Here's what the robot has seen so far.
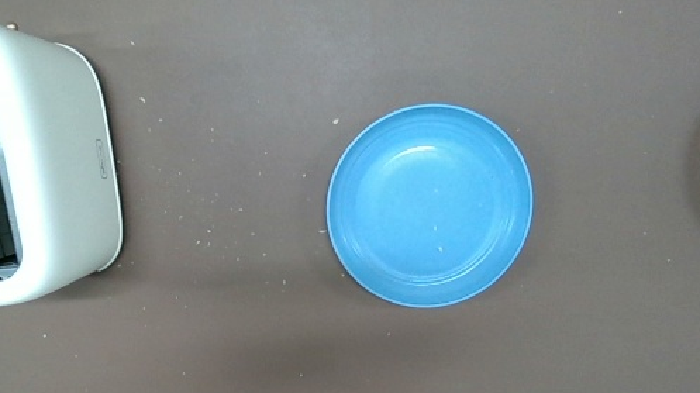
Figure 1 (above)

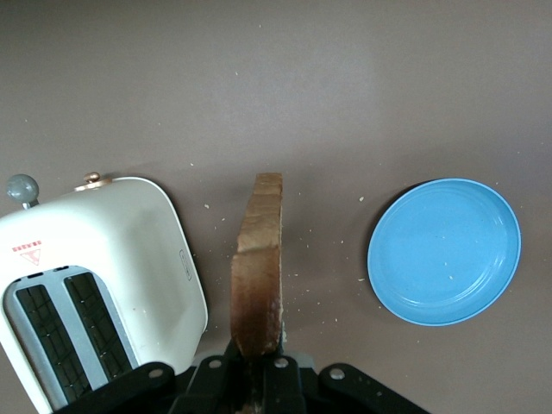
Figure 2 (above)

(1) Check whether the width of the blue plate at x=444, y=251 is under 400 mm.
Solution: yes
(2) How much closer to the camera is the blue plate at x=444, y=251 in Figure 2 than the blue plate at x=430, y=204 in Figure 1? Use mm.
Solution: 108 mm
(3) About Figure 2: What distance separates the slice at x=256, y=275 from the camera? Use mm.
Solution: 128 mm
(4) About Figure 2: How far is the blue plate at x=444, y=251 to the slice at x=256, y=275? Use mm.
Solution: 389 mm
